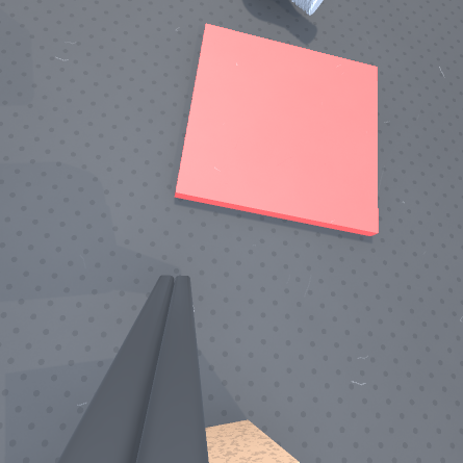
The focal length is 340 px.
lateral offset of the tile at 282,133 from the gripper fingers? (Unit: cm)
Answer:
Right 5.6 centimetres
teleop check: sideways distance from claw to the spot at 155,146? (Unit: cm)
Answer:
Left 1.2 centimetres
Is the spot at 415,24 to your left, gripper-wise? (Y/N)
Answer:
N
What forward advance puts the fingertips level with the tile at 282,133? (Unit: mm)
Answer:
43 millimetres
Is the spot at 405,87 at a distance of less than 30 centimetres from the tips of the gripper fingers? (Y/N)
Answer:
Y
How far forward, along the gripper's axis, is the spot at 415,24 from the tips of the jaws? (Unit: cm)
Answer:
10.8 centimetres
